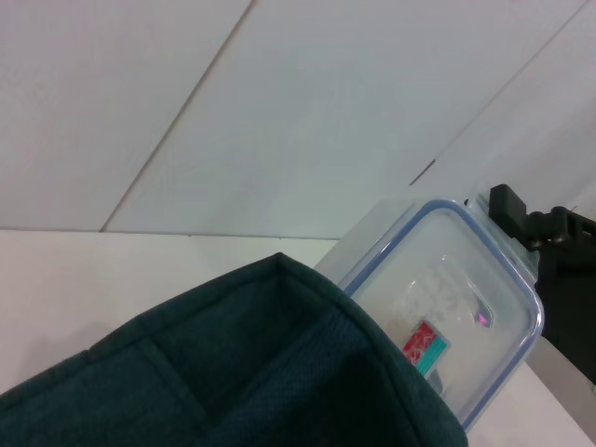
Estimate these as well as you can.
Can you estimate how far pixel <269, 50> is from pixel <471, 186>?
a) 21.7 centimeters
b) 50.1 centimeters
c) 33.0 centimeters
b
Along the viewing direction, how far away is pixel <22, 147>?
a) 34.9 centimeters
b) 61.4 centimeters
a
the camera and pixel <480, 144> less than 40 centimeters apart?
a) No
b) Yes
a
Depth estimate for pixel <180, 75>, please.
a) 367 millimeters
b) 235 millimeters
a
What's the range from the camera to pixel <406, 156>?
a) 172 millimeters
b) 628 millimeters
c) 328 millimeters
b
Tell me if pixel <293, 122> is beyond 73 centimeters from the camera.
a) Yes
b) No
b
